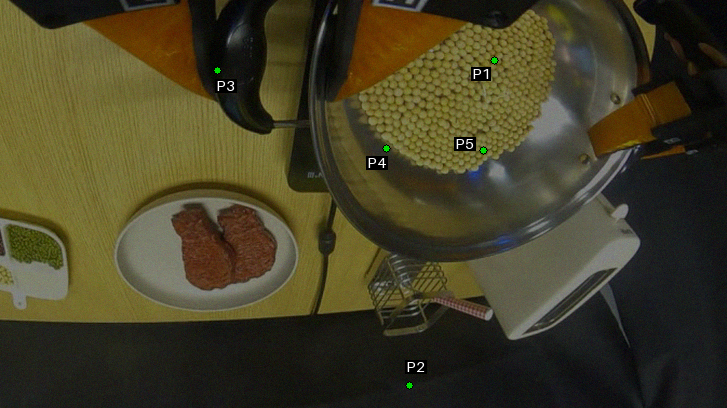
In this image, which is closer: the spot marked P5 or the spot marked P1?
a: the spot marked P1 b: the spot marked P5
a
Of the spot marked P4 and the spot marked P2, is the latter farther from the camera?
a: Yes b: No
a
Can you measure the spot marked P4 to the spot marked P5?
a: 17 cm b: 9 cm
b
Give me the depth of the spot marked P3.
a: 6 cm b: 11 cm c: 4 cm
b
